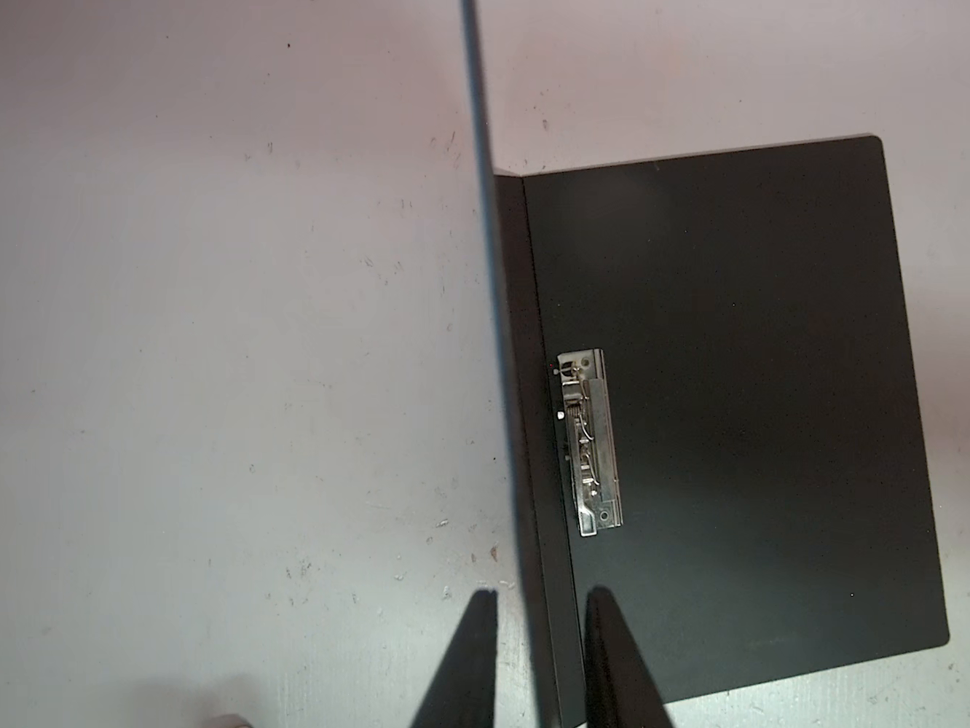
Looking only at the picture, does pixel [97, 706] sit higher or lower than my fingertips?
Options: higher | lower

lower

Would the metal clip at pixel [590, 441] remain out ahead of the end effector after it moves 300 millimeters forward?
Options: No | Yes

No

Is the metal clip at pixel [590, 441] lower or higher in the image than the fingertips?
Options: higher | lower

higher

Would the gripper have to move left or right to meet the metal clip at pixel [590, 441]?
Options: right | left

right

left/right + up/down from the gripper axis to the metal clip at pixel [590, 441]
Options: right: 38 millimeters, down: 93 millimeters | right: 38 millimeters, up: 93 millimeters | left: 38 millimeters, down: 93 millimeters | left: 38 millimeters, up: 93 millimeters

right: 38 millimeters, down: 93 millimeters

